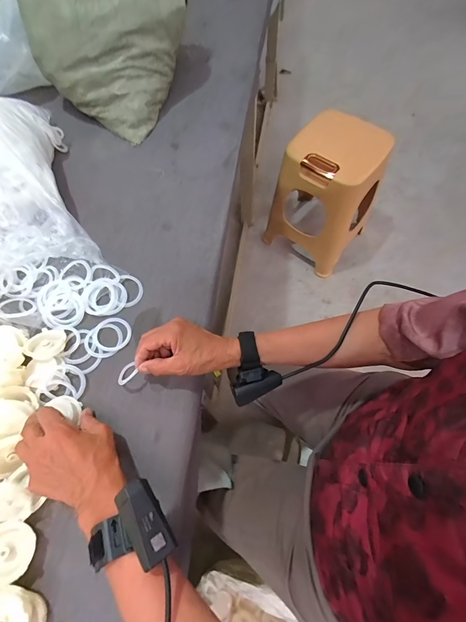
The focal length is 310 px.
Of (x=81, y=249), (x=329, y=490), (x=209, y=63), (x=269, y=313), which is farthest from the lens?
(x=269, y=313)

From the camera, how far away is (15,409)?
410 mm

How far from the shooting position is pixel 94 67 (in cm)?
62.0

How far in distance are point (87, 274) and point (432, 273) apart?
1.430m

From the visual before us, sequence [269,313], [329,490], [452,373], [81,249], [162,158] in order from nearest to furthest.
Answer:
[452,373], [329,490], [81,249], [162,158], [269,313]

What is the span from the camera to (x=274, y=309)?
4.299 feet

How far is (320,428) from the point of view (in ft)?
1.790

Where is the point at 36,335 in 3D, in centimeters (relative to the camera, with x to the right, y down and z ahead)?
(-30.3, 3.7, 47.1)

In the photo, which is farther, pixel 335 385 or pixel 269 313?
pixel 269 313

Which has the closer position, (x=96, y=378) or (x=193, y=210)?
(x=96, y=378)

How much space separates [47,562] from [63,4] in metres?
0.878

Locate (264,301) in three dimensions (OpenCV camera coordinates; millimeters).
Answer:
(134, -39, 1315)

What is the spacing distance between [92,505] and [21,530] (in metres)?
0.119

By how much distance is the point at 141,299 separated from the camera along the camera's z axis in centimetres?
51.3

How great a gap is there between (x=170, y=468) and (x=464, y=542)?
0.310 metres

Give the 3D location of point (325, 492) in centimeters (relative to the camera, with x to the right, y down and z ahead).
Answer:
(13.2, 25.9, 43.5)

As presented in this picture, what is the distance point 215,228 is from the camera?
0.570 m

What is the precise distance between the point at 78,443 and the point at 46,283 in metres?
0.307

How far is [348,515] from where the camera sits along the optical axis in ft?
1.038

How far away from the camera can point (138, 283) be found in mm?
524

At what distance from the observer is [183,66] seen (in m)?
0.860

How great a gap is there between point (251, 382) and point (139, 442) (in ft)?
0.553

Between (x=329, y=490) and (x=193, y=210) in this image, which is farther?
(x=193, y=210)
